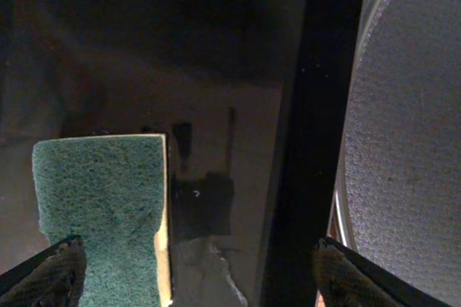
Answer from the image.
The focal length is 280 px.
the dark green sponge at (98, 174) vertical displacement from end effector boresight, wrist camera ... up 0.6 in
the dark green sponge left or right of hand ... left
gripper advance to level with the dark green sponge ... 1.0 in
